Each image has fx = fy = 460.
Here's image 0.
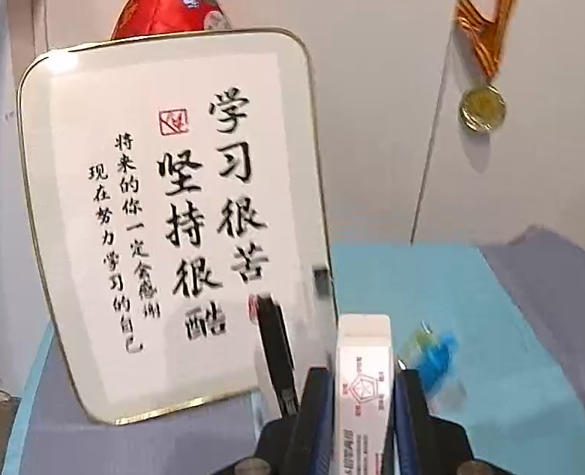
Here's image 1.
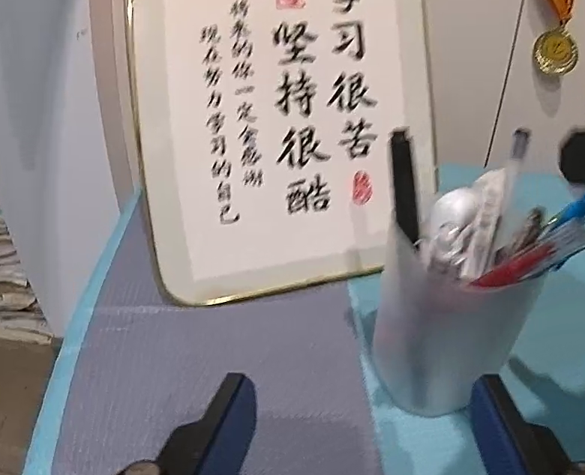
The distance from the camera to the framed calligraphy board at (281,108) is 11 in.
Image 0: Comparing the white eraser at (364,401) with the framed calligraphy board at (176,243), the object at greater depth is the framed calligraphy board.
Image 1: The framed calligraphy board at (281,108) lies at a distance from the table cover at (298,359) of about 6 in.
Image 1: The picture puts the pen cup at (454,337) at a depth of 7 in.
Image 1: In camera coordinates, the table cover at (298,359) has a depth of 10 in.
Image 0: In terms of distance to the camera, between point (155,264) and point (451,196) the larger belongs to point (451,196).
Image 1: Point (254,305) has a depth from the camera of 11 in.
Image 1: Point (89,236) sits 27 in from the camera.
